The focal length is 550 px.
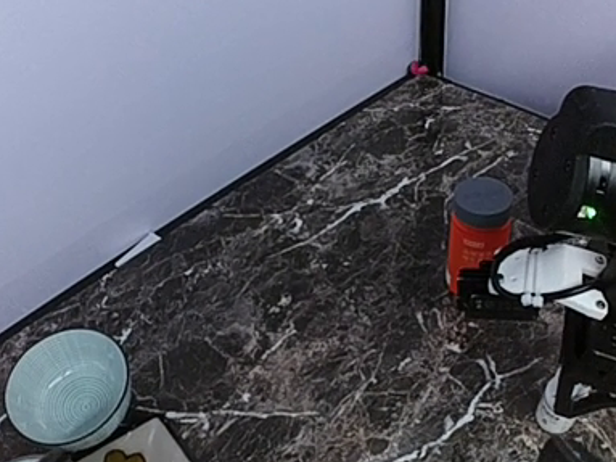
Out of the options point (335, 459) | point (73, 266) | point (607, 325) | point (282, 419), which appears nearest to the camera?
point (607, 325)

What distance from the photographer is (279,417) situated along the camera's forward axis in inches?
17.08

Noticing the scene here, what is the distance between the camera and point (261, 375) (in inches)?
18.36

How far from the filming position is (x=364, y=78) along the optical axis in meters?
0.791

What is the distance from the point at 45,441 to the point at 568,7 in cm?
78.4

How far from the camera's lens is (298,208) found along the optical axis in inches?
24.53

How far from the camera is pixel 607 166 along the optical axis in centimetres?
21.6

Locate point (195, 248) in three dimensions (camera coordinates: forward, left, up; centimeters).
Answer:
(58.8, 12.1, -2.0)

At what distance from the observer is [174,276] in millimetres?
561

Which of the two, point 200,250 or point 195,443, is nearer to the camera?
point 195,443

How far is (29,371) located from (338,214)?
1.171 ft

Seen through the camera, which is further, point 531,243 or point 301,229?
point 301,229

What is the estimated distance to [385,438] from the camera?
16.21 inches

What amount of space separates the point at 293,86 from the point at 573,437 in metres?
0.525

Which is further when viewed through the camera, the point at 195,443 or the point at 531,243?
the point at 195,443

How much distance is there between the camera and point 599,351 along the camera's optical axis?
27.4cm

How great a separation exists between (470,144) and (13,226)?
0.547 metres

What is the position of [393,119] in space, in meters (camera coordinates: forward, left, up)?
(0.740, -0.117, 0.151)

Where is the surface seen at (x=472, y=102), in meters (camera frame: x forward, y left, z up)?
(0.755, -0.236, 0.183)

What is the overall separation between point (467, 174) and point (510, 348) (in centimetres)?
24.7

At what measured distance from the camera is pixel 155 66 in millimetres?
541

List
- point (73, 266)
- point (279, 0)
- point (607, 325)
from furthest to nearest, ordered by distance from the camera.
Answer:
point (279, 0), point (73, 266), point (607, 325)

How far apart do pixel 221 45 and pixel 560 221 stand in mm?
460
